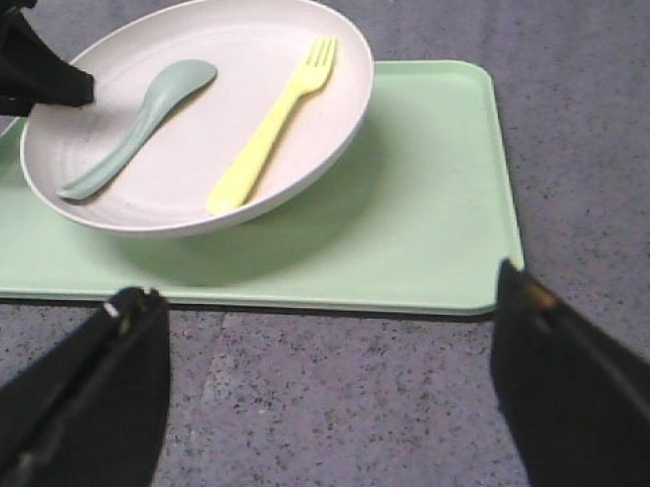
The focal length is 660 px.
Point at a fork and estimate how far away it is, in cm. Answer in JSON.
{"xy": [230, 191], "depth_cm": 39.8}
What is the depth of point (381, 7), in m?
0.690
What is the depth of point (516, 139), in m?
0.479
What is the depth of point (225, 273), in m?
0.387
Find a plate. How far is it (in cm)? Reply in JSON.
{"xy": [255, 36], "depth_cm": 49.5}
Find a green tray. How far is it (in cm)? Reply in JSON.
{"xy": [407, 225], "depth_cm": 40.9}
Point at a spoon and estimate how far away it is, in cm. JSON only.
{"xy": [179, 80], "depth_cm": 47.8}
